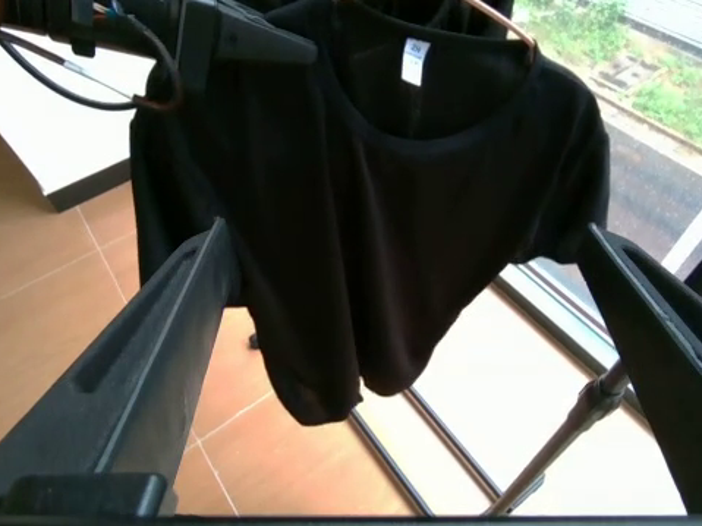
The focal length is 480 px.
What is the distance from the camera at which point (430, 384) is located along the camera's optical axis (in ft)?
4.151

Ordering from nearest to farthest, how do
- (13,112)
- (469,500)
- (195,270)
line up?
(195,270), (469,500), (13,112)

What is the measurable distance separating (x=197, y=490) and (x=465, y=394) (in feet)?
2.336

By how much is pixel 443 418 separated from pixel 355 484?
0.273 metres

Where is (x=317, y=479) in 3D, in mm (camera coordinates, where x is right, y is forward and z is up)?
(-80, 1150, -528)

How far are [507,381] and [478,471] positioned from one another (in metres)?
0.248

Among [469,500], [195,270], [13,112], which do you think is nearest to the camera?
[195,270]

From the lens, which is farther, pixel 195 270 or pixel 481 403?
pixel 481 403

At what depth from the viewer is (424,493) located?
1114 millimetres

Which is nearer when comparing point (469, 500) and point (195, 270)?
point (195, 270)

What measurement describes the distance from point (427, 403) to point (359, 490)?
0.269m

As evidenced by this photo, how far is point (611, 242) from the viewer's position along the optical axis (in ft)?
0.419

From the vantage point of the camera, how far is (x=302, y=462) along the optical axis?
46.37 inches

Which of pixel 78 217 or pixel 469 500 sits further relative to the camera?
pixel 78 217

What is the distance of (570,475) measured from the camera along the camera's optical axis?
1.104m

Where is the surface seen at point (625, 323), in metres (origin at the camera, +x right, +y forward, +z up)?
(0.069, 0.115, -0.015)

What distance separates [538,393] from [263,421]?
0.726 m

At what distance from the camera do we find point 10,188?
70.82 inches

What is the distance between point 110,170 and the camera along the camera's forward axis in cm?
177.8

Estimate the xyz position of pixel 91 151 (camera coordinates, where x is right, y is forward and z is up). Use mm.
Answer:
(-939, 1753, 405)

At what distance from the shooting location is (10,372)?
1.360 meters

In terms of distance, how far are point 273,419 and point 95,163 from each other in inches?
46.16

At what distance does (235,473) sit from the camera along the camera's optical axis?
117.5cm
